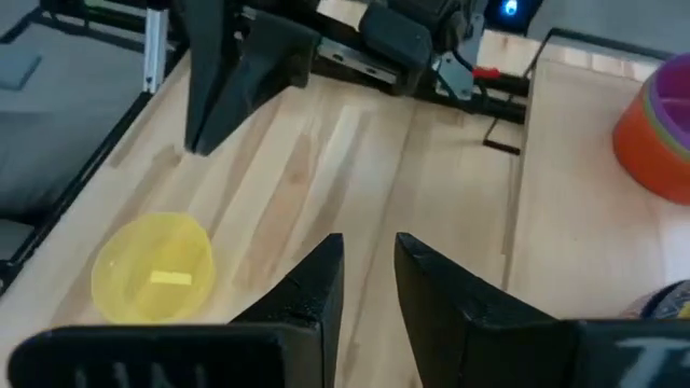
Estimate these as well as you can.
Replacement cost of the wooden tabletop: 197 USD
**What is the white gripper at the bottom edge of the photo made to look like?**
That gripper is black, not white.

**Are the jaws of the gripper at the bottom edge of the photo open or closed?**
The jaws of the gripper are open.

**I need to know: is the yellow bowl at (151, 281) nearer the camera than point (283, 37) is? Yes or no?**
No

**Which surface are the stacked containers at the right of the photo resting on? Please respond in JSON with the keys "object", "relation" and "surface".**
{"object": "stacked containers", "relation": "on", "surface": "light wooden board"}

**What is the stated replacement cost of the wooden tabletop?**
The stated replacement cost of the wooden tabletop is 197 USD.

